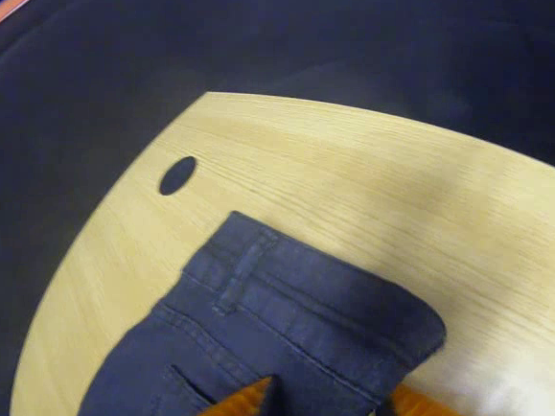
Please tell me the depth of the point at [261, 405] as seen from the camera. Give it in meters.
0.105

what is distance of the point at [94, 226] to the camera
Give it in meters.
0.395

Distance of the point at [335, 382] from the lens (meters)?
0.124

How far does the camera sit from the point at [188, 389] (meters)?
0.154

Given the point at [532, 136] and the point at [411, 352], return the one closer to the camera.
point at [411, 352]

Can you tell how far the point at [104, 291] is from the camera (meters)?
0.294

